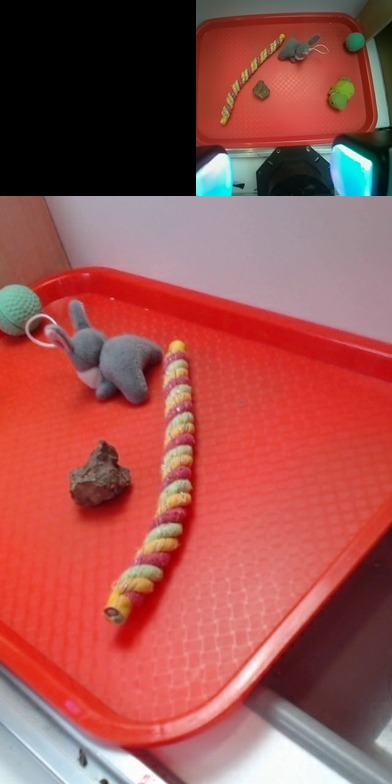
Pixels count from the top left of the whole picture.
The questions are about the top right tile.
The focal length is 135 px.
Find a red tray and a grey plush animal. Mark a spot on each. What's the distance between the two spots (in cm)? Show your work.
Red tray: at (293, 118), depth ~ 29.0 cm
Grey plush animal: at (296, 49), depth ~ 27.9 cm
Gap across the image ~ 14.3 cm
Depth gap = 29.0 - 27.9 = 1.1 cm
Straight-line distance = sqrt(gap across the image**2 + depth gap**2) = sqrt(14.3**2 + 1.1**2) = 14.3 cm
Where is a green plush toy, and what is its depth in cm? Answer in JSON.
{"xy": [341, 94], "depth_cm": 27.3}
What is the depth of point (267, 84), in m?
0.30
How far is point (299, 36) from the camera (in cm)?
31.6
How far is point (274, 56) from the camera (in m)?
0.31
